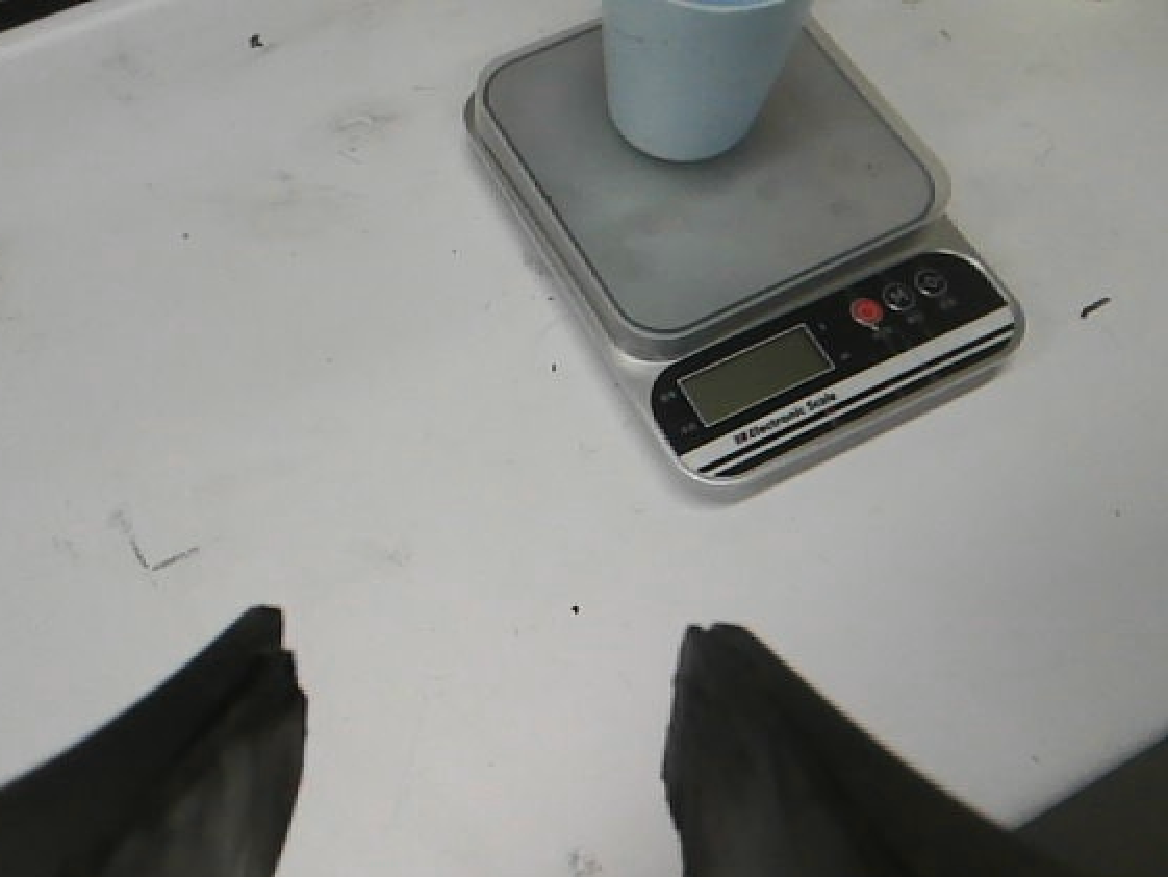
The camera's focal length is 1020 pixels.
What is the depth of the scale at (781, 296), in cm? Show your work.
Real size ~ 14.8 cm
Edges: (582, 316), (900, 121)
Apparent size = sqrt((900 - 582)**2 + (316 - 121)**2) = 373 px
Distance from the camera = focal length * real size / apparent size = 1020 * 14.8 / 373 = 40.5 cm
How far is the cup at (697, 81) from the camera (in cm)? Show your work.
Real size ~ 5.9 cm
Edges: (606, 81), (775, 81)
Apparent size = 775 - 606 = 169 px
Distance from the camera = focal length * real size / apparent size = 1020 * 5.9 / 169 = 35.6 cm
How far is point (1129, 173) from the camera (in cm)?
43.3
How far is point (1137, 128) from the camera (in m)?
0.44
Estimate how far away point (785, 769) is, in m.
0.09
